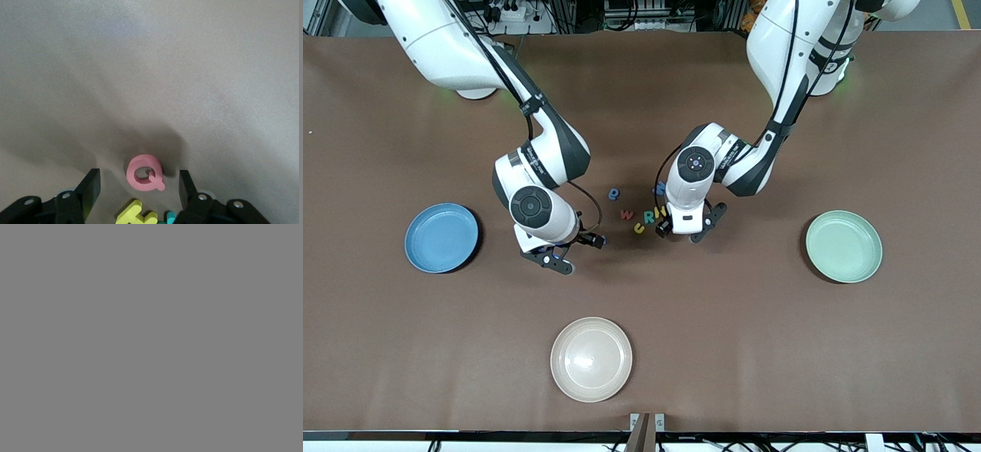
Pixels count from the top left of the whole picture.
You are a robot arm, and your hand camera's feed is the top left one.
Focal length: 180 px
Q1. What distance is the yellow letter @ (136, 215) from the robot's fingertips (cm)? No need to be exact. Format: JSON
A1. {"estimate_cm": 3}

